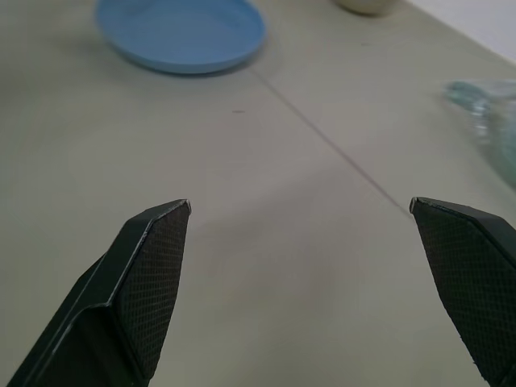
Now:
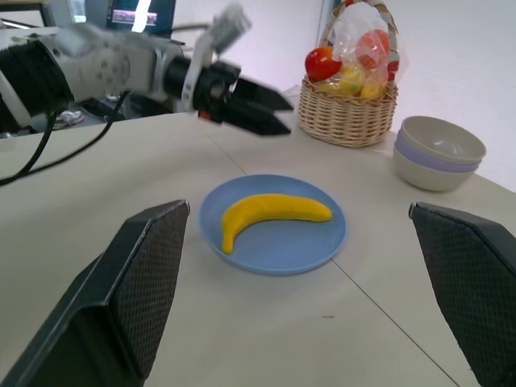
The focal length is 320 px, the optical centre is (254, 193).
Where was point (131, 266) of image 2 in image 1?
on the gripper
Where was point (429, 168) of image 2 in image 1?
out of view
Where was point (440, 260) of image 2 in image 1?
on the gripper
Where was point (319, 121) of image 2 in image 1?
out of view
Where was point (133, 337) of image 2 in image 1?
on the gripper
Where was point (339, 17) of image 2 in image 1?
out of view
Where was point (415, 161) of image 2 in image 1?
out of view
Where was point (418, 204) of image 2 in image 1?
on the gripper
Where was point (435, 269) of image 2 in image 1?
on the gripper
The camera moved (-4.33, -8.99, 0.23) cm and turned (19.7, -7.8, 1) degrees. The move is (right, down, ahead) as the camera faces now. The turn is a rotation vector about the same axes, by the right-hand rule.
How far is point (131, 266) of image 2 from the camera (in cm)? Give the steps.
In image 1: it moves with the camera, so can't triangulate
Depth by eye ≈ 6.3 cm
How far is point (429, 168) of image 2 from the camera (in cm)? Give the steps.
In image 1: out of view, so can't triangulate
Depth by eye ≈ 49.6 cm
